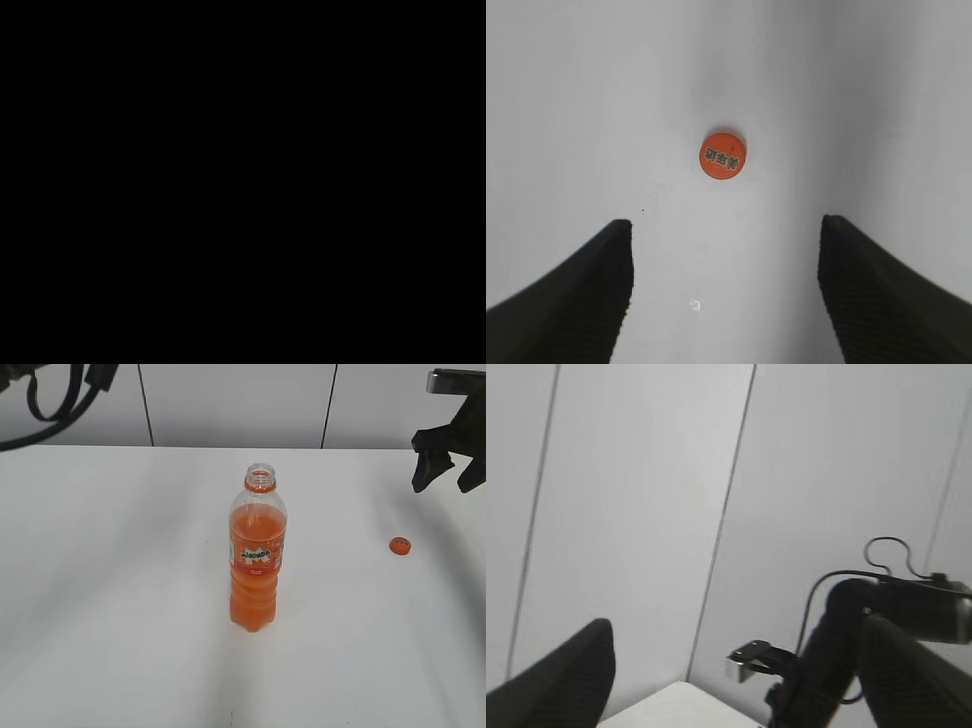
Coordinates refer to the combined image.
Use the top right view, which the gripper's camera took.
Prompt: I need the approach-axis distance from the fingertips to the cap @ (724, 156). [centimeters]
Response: Roughly 10.9 cm ahead of the tips.

